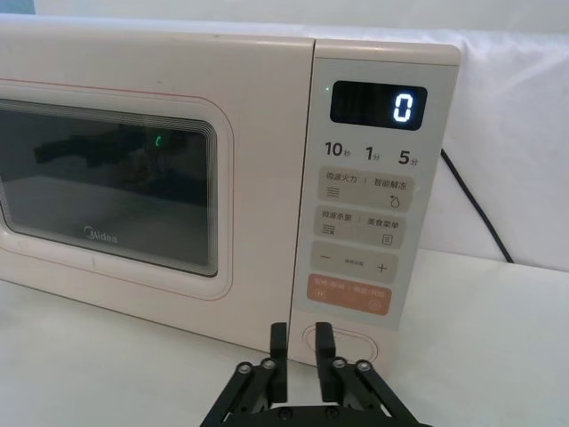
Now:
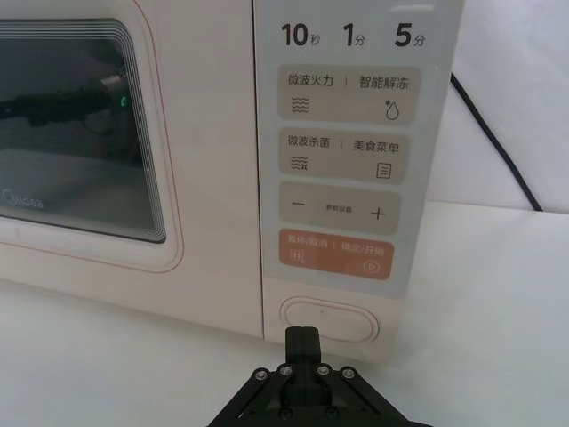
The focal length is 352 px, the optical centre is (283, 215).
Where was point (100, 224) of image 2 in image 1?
[163, 259]
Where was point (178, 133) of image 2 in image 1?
[241, 201]
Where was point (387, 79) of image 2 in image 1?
[392, 182]
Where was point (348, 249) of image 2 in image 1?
[359, 291]
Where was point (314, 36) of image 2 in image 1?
[346, 151]
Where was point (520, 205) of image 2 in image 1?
[495, 257]
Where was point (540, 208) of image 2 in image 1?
[512, 260]
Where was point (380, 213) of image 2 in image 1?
[383, 267]
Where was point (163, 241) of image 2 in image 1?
[214, 275]
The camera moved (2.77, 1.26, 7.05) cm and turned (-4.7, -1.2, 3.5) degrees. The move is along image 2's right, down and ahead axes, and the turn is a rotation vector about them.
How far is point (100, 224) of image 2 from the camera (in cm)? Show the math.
In image 1: (163, 259)
Lens distortion: small
With the camera's turn undone = (163, 259) rotated by (4.7, 1.2, -3.5) degrees = (174, 237)
Disparity in x = 174 − 100 = 74 px
Pixels from centre = 174 − 283 = -109 px
Depth = (focal length × move right − pixels from centre × move ahead) ÷ disparity = (352 × 2.77 − (-109) × 7.05) ÷ 74 = (975.04 − (-768.45)) ÷ 74 = 1743.49 ÷ 74 = 23.6 cm
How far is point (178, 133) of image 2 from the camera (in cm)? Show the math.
In image 1: (241, 201)
Lens distortion: small
With the camera's turn undone = (241, 201) rotated by (4.7, 1.2, -3.5) degrees = (247, 174)
Disparity in x = 247 − 178 = 69 px
Pixels from centre = 247 − 283 = -36 px
Depth = (focal length × move right − pixels from centre × move ahead) ÷ disparity = (352 × 2.77 − (-36) × 7.05) ÷ 69 = (975.04 − (-253.8)) ÷ 69 = 1228.84 ÷ 69 = 17.8 cm
